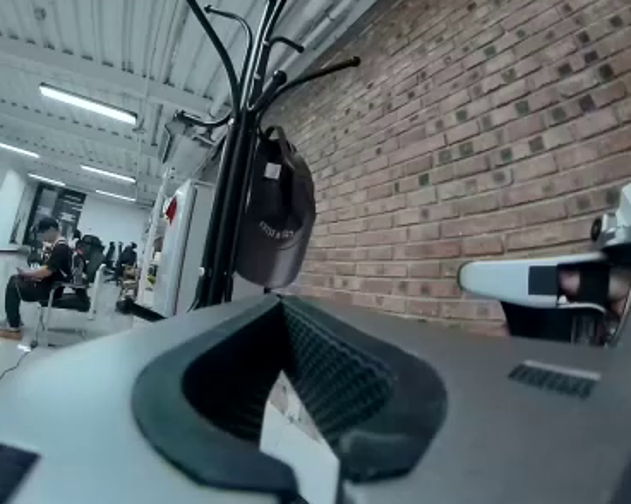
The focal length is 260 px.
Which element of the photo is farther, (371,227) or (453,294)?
(371,227)

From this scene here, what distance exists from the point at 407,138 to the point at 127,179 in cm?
400.4

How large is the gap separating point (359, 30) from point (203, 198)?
1.39 m

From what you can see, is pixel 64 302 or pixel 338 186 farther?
pixel 64 302

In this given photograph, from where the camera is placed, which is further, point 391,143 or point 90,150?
point 90,150

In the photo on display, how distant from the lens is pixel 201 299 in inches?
14.46

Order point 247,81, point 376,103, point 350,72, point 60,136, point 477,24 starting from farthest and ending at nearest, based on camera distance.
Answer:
1. point 60,136
2. point 350,72
3. point 376,103
4. point 477,24
5. point 247,81

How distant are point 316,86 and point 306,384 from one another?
6.010 ft

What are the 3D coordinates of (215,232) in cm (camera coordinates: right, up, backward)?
(-14.7, 2.5, -36.6)

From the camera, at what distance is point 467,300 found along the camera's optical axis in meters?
0.71

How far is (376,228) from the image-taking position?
1.01 meters

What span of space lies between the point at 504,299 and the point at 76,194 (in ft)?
16.55

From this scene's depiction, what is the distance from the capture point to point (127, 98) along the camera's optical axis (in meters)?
2.28

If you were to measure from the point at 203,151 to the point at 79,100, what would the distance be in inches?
66.66

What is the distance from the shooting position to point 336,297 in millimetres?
1133

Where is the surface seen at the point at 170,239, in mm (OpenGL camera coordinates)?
(-812, 40, -1343)

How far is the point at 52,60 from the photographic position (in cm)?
140.3

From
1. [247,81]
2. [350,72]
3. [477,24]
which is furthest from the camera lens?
[350,72]

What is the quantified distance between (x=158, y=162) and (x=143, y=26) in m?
2.22

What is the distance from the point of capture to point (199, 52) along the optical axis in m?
1.81

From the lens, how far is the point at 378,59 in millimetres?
1059

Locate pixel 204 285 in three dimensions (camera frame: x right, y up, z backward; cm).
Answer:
(-15.9, -5.4, -36.6)

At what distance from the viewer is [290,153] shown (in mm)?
477
